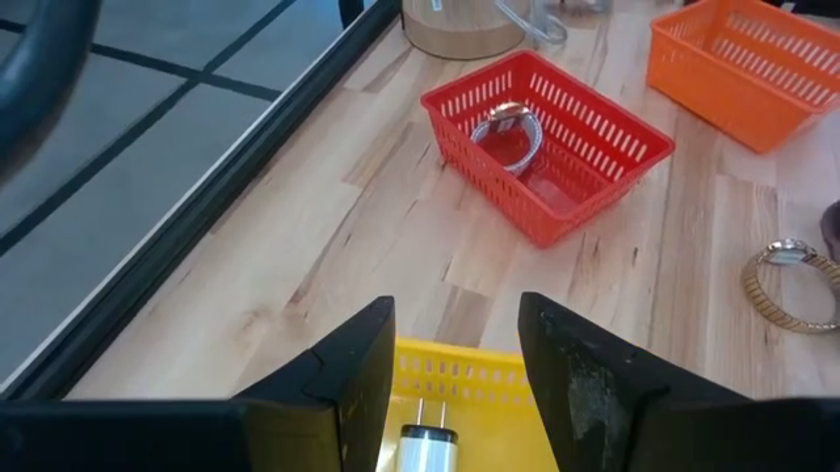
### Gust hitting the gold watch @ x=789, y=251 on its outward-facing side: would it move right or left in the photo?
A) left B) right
A

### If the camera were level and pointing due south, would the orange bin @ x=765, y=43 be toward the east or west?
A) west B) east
A

